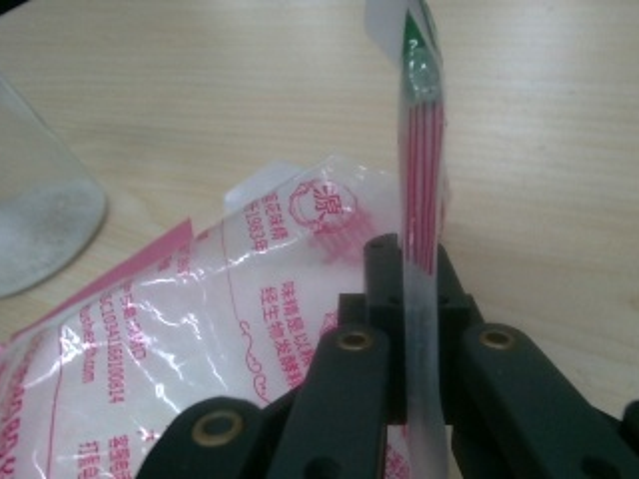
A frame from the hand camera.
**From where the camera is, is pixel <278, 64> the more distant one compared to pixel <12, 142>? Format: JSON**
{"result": true}

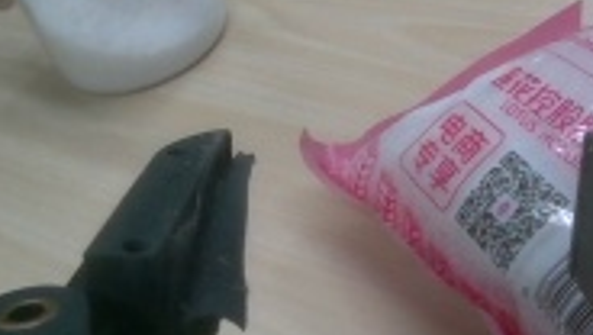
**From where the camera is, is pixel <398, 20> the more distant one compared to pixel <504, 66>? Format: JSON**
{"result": true}

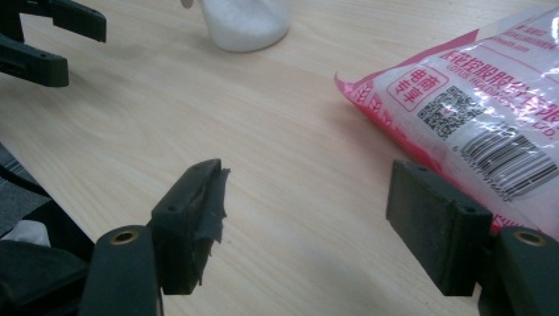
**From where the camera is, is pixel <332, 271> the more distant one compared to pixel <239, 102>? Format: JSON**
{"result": false}

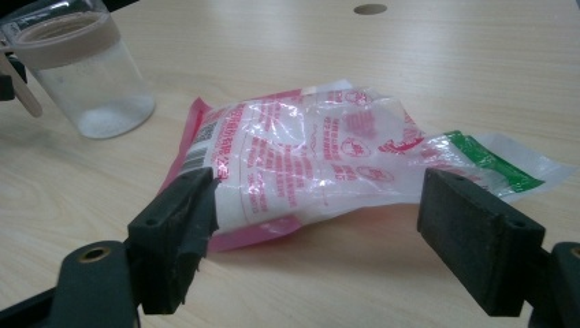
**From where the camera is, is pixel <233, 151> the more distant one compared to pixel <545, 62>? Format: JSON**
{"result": false}

